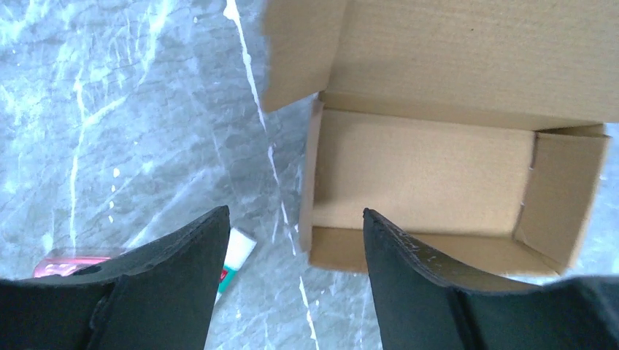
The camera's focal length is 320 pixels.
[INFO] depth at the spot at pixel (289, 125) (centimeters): 23.4
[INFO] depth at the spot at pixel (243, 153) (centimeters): 22.4
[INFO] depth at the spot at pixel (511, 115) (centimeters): 18.8
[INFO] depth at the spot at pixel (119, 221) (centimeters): 20.2
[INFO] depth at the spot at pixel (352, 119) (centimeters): 23.2
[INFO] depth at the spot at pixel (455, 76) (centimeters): 15.5
